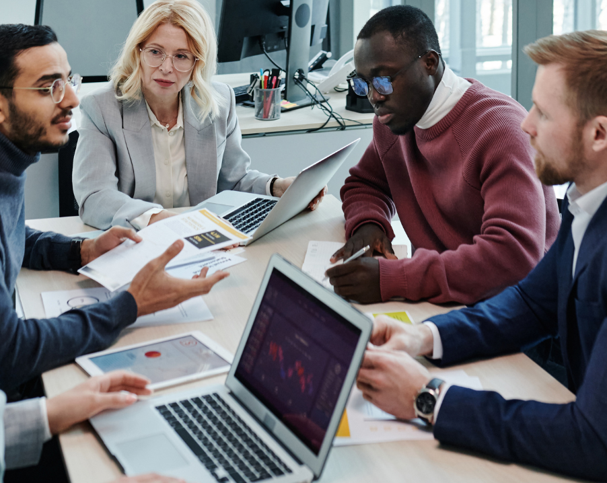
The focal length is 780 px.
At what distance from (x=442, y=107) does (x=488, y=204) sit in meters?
0.32

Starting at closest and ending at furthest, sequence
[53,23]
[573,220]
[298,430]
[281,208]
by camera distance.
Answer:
[298,430], [573,220], [281,208], [53,23]

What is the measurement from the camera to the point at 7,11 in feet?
16.2

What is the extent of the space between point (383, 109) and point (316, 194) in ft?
1.23

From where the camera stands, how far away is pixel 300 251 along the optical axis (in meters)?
1.97

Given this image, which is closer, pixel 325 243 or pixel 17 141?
pixel 17 141

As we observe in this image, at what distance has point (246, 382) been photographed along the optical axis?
4.01 ft

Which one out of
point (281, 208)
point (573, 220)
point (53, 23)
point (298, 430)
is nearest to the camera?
point (298, 430)

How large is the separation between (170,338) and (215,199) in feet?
2.89

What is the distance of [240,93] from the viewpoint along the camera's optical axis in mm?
3453

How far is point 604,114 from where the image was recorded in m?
1.19

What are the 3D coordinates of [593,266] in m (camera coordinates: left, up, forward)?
(-0.45, -0.04, 1.22)

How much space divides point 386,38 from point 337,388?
3.65 feet

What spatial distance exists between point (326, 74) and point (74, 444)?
12.7ft

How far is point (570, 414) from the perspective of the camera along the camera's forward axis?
3.63ft

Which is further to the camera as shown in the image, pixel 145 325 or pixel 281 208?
pixel 281 208

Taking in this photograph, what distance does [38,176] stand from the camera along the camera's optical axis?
112 inches

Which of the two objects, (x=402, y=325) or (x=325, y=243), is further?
(x=325, y=243)

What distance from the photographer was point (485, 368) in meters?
1.41

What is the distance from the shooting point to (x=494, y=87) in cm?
474

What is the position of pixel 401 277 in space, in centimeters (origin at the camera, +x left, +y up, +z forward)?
(-21, -8, 167)

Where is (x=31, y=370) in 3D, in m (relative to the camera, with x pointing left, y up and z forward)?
(0.48, -0.23, 1.35)

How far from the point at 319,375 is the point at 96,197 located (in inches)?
51.1
